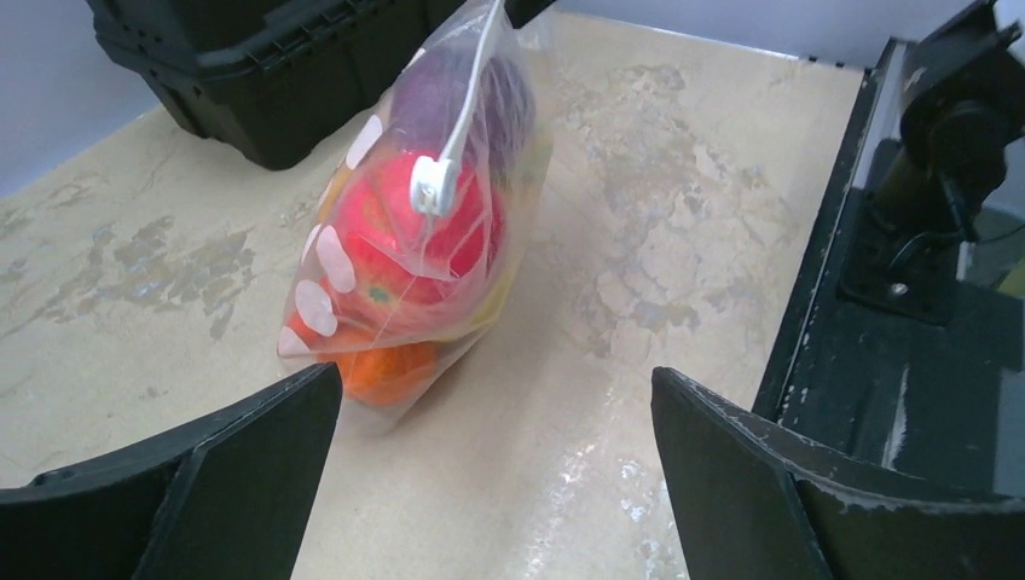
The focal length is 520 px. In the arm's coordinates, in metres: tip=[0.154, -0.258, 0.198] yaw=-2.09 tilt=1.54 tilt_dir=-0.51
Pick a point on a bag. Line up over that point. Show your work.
Bag: pixel (417, 241)
Where the gripper would land: (534, 551)
Offset right in the picture: about -0.035 m
Offset up in the picture: about 0.073 m
Picture right, in the arm's axes = (cos(yaw), sin(yaw)) = (cos(-2.09), sin(-2.09)) = (-0.496, -0.868)
Picture up, in the arm's axes = (-sin(yaw), cos(yaw)) = (0.868, -0.496)
Move = offset right * picture right + offset up * picture up = -0.035 * (-0.496, -0.868) + 0.073 * (0.868, -0.496) = (0.081, -0.006) m
Target = tip + move = (0.154, -0.258) + (0.081, -0.006) = (0.235, -0.264) m
Length of the move = sqrt(0.081^2 + (-0.006)^2) = 0.081 m
Lined up already (within 0.02 m)? 0.081 >= 0.02, so no
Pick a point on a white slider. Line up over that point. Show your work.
White slider: pixel (435, 174)
Where the gripper would land: (534, 551)
Offset right in the picture: about -0.025 m
Offset up in the picture: about 0.087 m
Picture right, in the arm's axes = (cos(yaw), sin(yaw)) = (cos(-2.09), sin(-2.09)) = (-0.496, -0.868)
Picture up, in the arm's axes = (-sin(yaw), cos(yaw)) = (0.868, -0.496)
Move = offset right * picture right + offset up * picture up = -0.025 * (-0.496, -0.868) + 0.087 * (0.868, -0.496) = (0.088, -0.021) m
Target = tip + move = (0.154, -0.258) + (0.088, -0.021) = (0.242, -0.279) m
Length of the move = sqrt(0.088^2 + (-0.021)^2) = 0.090 m
Lined up already (within 0.02 m)? 0.090 >= 0.02, so no
